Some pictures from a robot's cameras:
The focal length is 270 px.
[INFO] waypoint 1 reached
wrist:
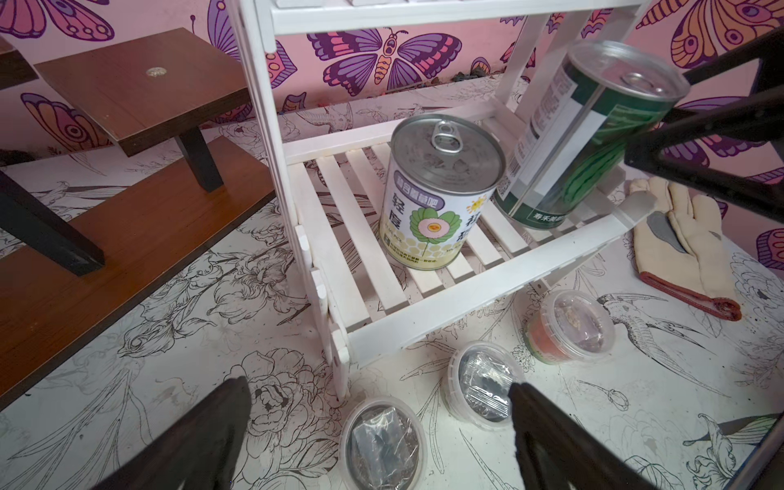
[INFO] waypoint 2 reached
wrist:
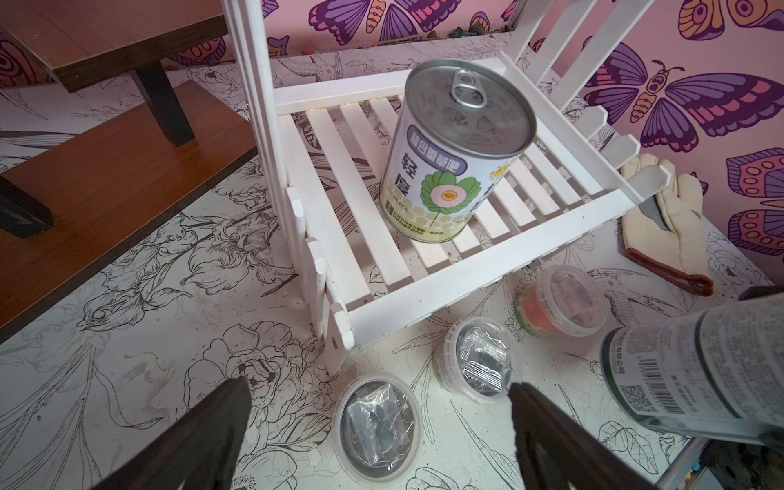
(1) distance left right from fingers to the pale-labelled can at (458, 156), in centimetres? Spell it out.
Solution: right four centimetres
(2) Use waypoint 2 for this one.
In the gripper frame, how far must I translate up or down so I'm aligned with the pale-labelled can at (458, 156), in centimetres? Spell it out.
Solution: up six centimetres
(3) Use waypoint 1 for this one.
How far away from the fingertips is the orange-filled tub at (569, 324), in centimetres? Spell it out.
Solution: twenty-seven centimetres
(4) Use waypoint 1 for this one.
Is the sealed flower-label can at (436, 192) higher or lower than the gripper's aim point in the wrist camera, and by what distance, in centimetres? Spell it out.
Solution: up four centimetres
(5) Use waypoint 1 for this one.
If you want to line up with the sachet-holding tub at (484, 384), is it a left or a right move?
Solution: right
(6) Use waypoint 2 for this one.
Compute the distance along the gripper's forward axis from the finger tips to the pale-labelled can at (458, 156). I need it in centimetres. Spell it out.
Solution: seven centimetres
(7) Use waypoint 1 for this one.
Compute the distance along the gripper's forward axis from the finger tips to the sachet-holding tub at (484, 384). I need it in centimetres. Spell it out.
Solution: ten centimetres
